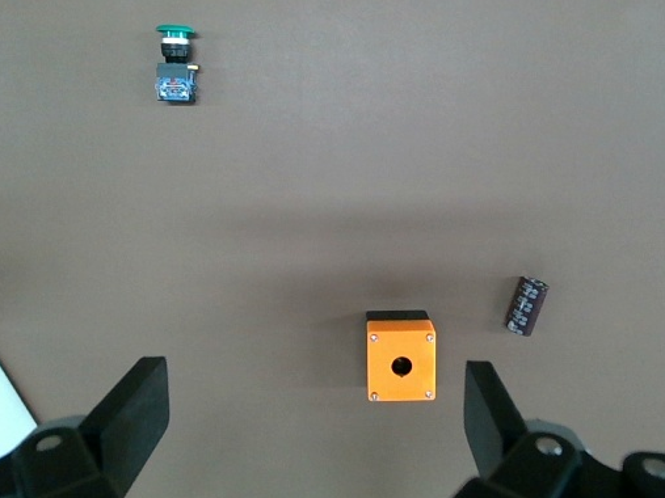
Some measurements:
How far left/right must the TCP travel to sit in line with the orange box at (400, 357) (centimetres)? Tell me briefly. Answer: Close to 6.4 centimeters right.
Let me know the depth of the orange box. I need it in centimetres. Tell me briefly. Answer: Estimated at 55.1 centimeters.
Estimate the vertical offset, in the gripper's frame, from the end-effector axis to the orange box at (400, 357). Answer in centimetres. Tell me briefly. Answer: You'd move 16.7 centimeters down.
